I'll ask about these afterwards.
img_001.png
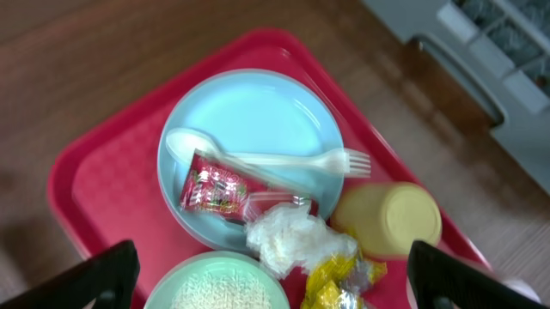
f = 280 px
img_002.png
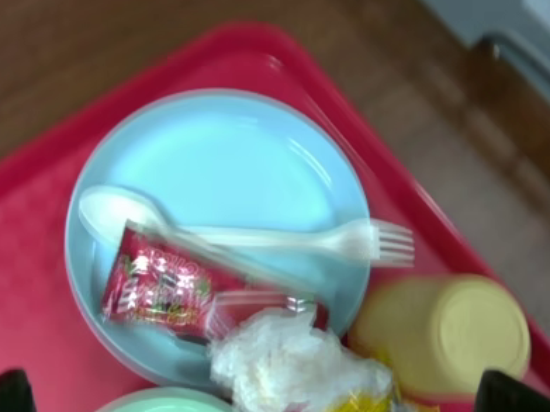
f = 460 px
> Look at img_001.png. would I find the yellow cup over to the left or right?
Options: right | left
right
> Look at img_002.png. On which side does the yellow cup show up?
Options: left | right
right
